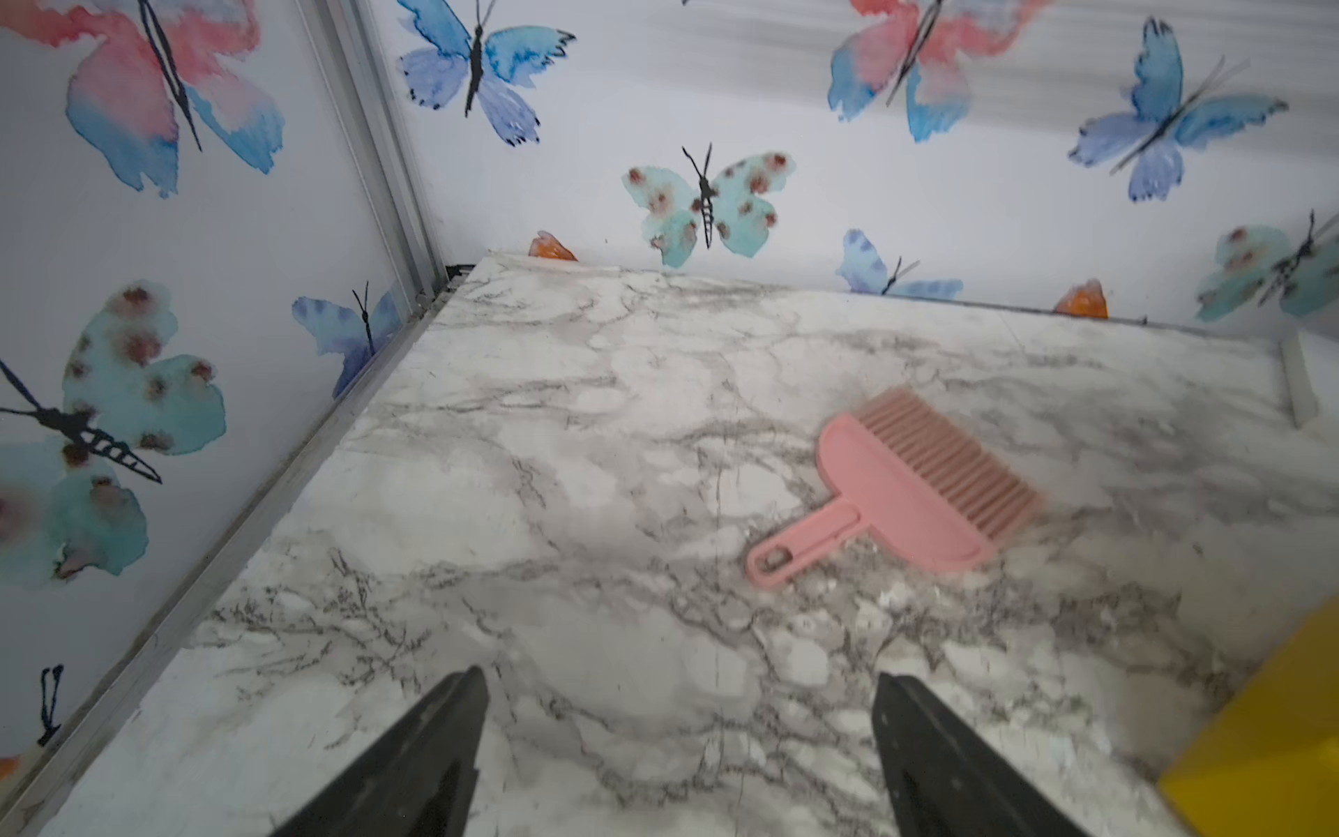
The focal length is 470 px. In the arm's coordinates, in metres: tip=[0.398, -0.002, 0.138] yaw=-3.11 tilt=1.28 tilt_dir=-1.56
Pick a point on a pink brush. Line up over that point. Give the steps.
Pink brush: at (912, 492)
Going straight down, the gripper lands at: (653, 817)
Offset right in the picture ~ 0.153 m
Offset up in the picture ~ 0.146 m
Picture right, in the arm's axes = (cos(yaw), sin(yaw)) = (cos(-3.11), sin(-3.11)) = (-1.000, -0.032)
Picture up, in the arm's axes = (-sin(yaw), cos(yaw)) = (0.032, -1.000)
Move = offset right * picture right + offset up * picture up = 0.153 * (-1.000, -0.032) + 0.146 * (0.032, -1.000) = (-0.148, -0.151) m
New position = tip + move = (0.398, -0.002) + (-0.148, -0.151) = (0.250, -0.153) m
Distance to move = sqrt((-0.148)**2 + (-0.151)**2) = 0.211 m
Lined up to begin with (within 0.02 m)? 0.211 >= 0.02, so no
